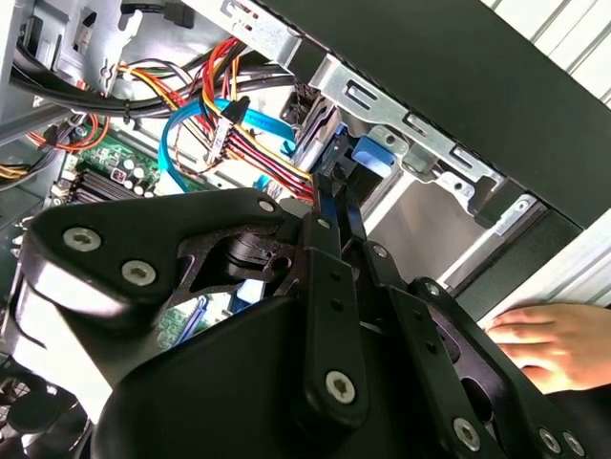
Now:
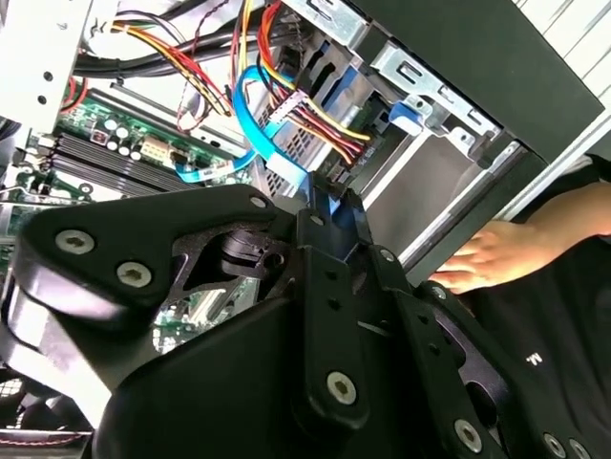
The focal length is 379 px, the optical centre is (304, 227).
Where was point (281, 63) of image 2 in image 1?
[288, 110]
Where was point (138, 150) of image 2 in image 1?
[152, 191]
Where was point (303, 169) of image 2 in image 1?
hidden
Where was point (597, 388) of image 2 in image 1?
out of view
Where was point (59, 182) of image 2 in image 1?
hidden
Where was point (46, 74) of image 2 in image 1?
out of view
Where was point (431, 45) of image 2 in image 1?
[378, 59]
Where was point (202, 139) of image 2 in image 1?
[219, 185]
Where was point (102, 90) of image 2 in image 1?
[128, 132]
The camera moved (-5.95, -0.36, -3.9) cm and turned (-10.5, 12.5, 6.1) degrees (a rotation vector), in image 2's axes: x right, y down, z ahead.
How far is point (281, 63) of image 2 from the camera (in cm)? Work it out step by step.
Match in image 1: (288, 110)
Lens distortion: small
Without the rotation = (288, 110) rotated by (10.5, -12.5, -6.1) degrees = (180, 29)
Parallax in x = 180 − 281 = -101 px
Pixels from centre = 180 − 304 = -124 px
Depth = (focal length × move right − pixels from centre × move ahead) ÷ parallax = (379 × (-5.95) − (-124) × (-3.9)) ÷ (-101) = (-2255.05 − 483.6) ÷ (-101) = -2738.65 ÷ (-101) = 27.1 cm
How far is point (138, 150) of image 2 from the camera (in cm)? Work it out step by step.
Match in image 1: (152, 191)
Lens distortion: small
Without the rotation = (152, 191) rotated by (10.5, -12.5, -6.1) degrees = (30, 134)
Parallax in x = 30 − 138 = -108 px
Pixels from centre = 30 − 304 = -274 px
Depth = (focal length × move right − pixels from centre × move ahead) ÷ parallax = (379 × (-5.95) − (-274) × (-3.9)) ÷ (-108) = (-2255.05 − 1068.6) ÷ (-108) = -3323.65 ÷ (-108) = 30.8 cm
